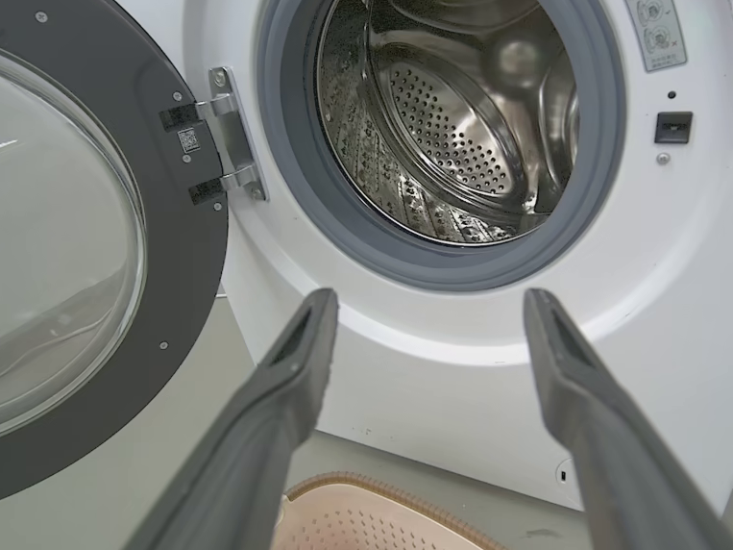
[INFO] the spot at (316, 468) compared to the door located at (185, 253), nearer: door located at (185, 253)
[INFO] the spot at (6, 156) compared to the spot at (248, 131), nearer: spot at (6, 156)
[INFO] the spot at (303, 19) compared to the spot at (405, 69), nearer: spot at (303, 19)
